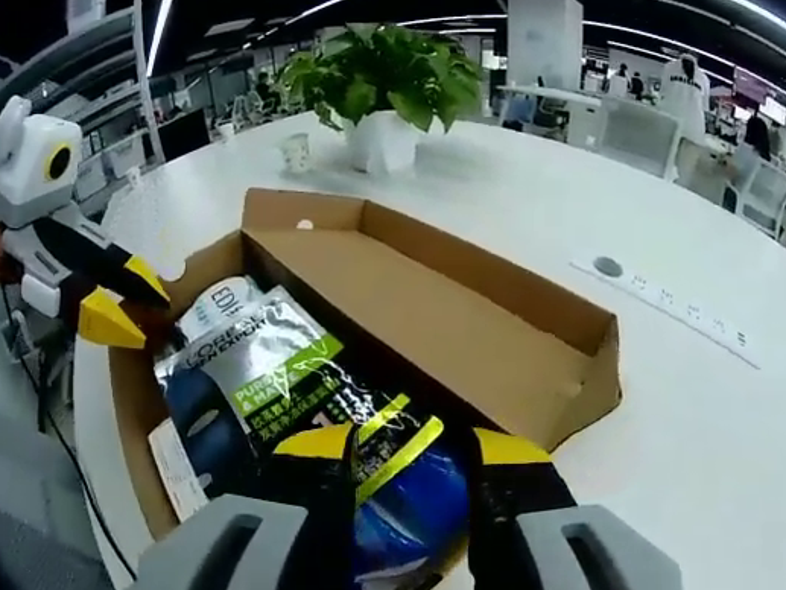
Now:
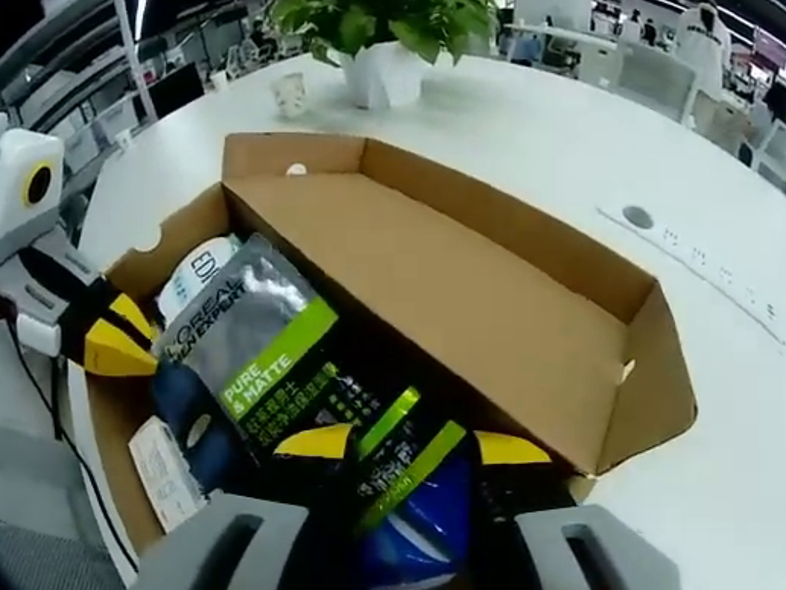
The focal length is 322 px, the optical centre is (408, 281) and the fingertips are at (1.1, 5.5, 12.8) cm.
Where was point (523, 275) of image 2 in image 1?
[498, 319]
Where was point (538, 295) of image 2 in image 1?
[507, 332]
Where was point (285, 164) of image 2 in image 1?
[295, 219]
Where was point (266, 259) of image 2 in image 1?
[280, 298]
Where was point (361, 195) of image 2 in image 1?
[359, 250]
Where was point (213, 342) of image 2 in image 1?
[231, 358]
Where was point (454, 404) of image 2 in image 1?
[445, 413]
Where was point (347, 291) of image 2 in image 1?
[351, 321]
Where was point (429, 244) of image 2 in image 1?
[416, 290]
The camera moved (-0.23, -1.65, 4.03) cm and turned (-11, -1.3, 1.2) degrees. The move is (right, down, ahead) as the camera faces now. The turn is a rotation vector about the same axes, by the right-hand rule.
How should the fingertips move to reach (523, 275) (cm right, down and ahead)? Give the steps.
Match in image 1: (498, 319)
Lens distortion: small
Corrected for the turn = (498, 319) rotated by (11, 1.3, -1.2) degrees = (506, 255)
Parallax in y = 255 - 275 = -20 px
Pixels from centre = 255 - 281 = -26 px
Depth = (focal length * move down - pixels from centre * move ahead) / parallax = (322 * (-1.65) - (-26) * 4.03) / (-20) = (-531.3 - (-104.78)) / (-20) = -426.52 / (-20) = 21.3 cm
Right of the camera ≈ 7.9 cm
Down from the camera ≈ -0.4 cm
Offset = (right, down, depth) - fingertips = (7.9, -0.4, 21.3) - (1.1, 5.5, 12.8) = (6.8, -5.9, 8.5) cm
Between the fingers? no
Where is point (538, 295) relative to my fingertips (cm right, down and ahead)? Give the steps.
Match in image 1: (507, 332)
Lens distortion: small
Corrected for the turn = (507, 332) rotated by (11, 1.3, -1.2) degrees = (514, 268)
Parallax in y = 268 - 295 = -27 px
Pixels from centre = 268 - 281 = -13 px
Depth = (focal length * move down - pixels from centre * move ahead) / parallax = (322 * (-1.65) - (-13) * 4.03) / (-27) = (-531.3 - (-52.39)) / (-27) = -478.91 / (-27) = 17.7 cm
Right of the camera ≈ 7.6 cm
Down from the camera ≈ 0.8 cm
Offset = (right, down, depth) - fingertips = (7.6, 0.8, 17.7) - (1.1, 5.5, 12.8) = (6.5, -4.7, 4.9) cm
Between the fingers? no
